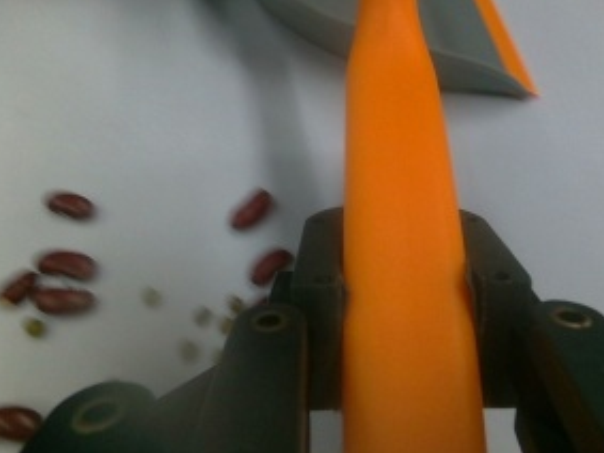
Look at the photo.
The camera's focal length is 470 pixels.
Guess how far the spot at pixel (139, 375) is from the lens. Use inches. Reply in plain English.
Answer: The range from the camera to the spot at pixel (139, 375) is 5.3 in.
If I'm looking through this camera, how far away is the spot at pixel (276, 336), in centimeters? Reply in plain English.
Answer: The distance between the lens and the spot at pixel (276, 336) is 6.8 cm.
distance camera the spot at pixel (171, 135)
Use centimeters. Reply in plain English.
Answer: The estimated depth of the spot at pixel (171, 135) from the camera is 17.6 cm.
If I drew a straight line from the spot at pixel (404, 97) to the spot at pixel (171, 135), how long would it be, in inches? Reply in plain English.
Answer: The real-world distance between the spot at pixel (404, 97) and the spot at pixel (171, 135) is approximately 4.5 in.
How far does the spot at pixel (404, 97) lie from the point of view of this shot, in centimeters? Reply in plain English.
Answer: Relative to the camera, the spot at pixel (404, 97) sits at a depth of 8.4 cm.
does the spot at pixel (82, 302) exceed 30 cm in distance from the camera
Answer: no
